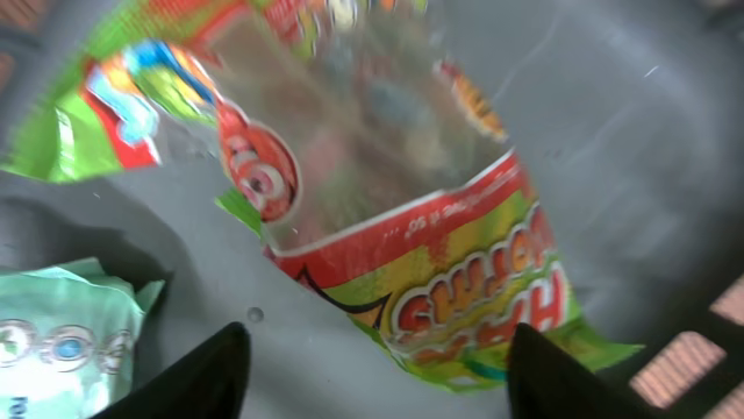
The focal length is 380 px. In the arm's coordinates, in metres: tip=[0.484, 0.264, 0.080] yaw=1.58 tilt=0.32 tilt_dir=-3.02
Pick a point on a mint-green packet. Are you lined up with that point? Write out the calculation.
Mint-green packet: pixel (52, 339)
Where the gripper would land: (375, 279)
Error right in the picture ≈ -0.103 m
Error up in the picture ≈ -0.013 m
Picture right, in the arm's axes = (cos(yaw), sin(yaw)) = (cos(1.58), sin(1.58)) = (-0.009, 1.000)
Picture up, in the arm's axes = (-sin(yaw), cos(yaw)) = (-1.000, -0.009)
Move = error right * picture right + error up * picture up = -0.103 * (-0.009, 1.000) + (-0.013) * (-1.000, -0.009) = (0.014, -0.103) m
New position = tip + move = (0.484, 0.264) + (0.014, -0.103) = (0.498, 0.161) m
Length of the move = sqrt(0.014^2 + (-0.103)^2) = 0.104 m
Lined up (within 0.02 m)? 0.104 >= 0.02, so no
